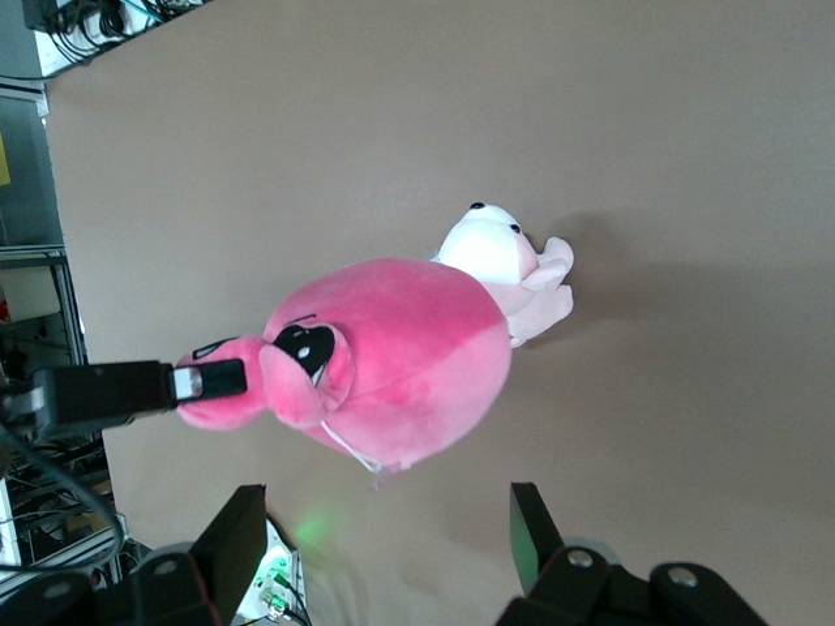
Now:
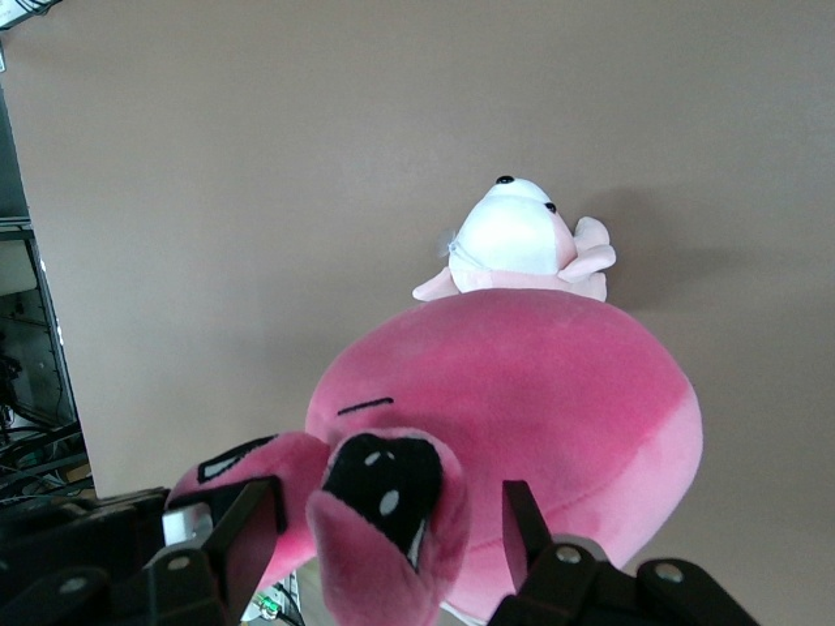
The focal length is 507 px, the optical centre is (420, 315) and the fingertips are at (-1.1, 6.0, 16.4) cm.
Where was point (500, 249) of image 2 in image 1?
[472, 263]
